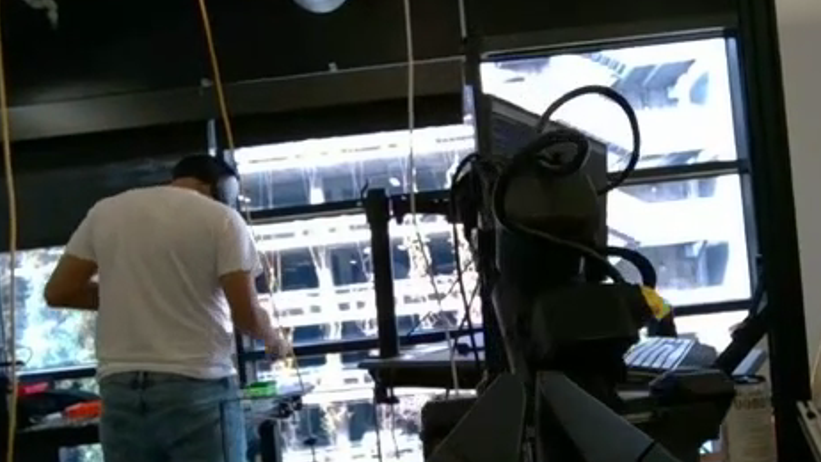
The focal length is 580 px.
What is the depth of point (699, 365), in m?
1.13
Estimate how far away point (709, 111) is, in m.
3.41
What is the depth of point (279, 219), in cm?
327.1
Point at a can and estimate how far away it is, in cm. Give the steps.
Pixel: (750, 429)
Edge pixels: (722, 446), (775, 442)
Apparent span = sqrt((775 - 722)^2 + (446 - 442)^2) = 53 px
Physical span ≈ 5.6 cm
Depth = focal length * physical span / apparent span = 580 * 5.6 / 53 = 61.3 cm
